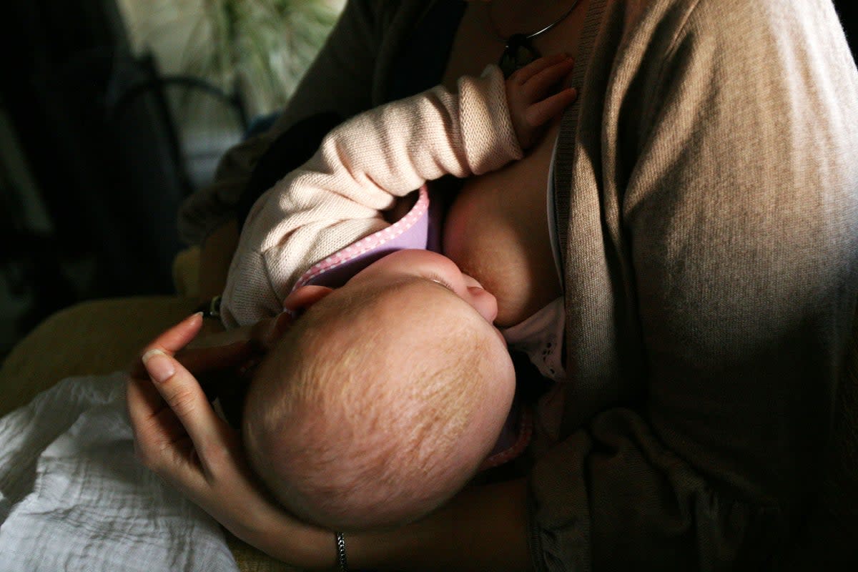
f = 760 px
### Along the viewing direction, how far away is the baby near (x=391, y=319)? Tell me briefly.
Depth: 14.8 in.

